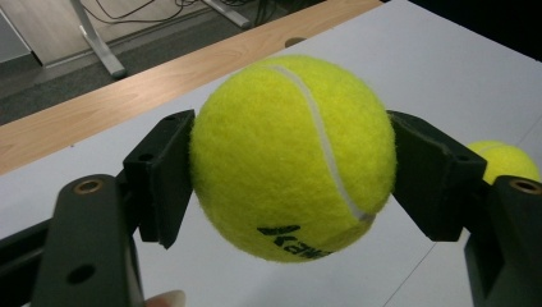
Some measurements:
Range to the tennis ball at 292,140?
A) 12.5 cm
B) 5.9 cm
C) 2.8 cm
B

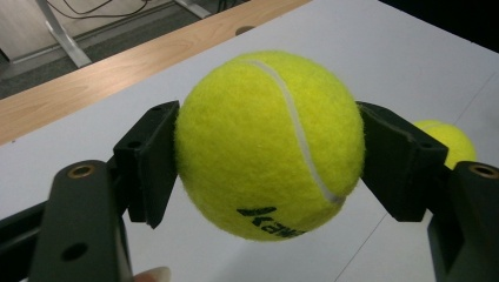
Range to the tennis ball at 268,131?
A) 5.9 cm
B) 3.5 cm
A

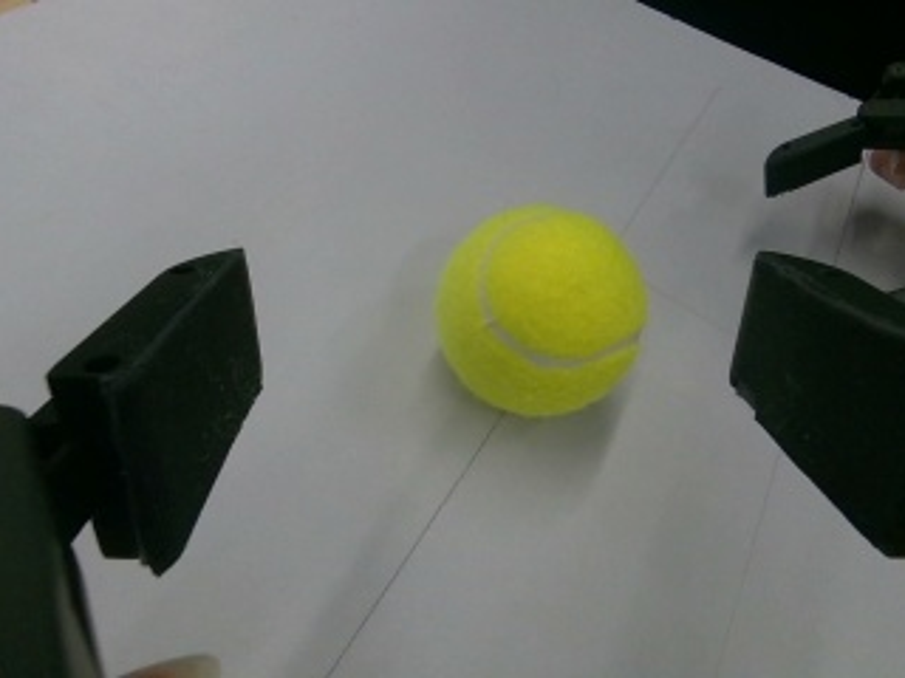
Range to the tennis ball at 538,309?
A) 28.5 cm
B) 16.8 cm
B

